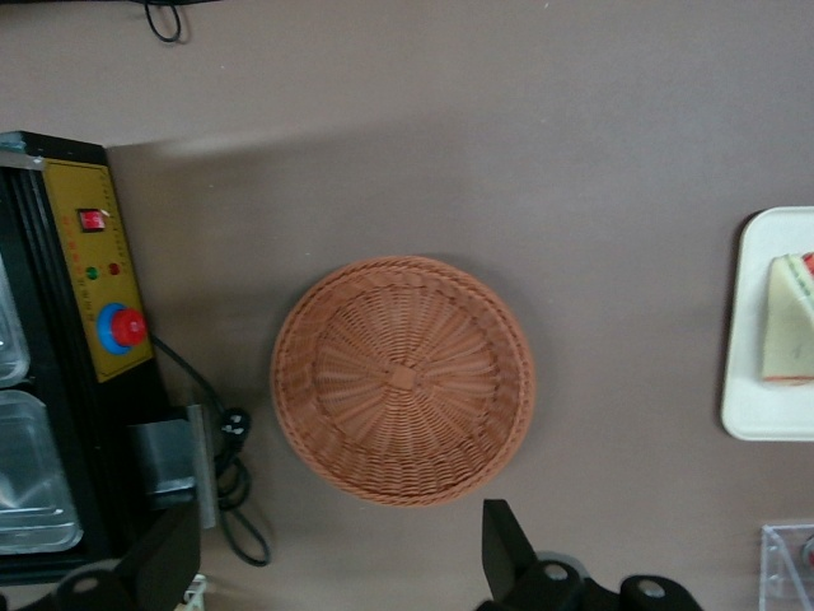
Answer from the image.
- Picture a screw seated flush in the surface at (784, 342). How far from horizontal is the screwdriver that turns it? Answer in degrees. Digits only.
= 86
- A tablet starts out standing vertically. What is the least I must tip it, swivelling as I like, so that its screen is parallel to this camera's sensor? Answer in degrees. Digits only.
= 78
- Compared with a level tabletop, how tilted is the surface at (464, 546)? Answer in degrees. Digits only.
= 0
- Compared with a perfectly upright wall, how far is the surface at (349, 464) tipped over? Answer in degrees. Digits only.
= 41
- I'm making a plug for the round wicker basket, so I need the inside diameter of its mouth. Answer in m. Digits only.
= 0.270
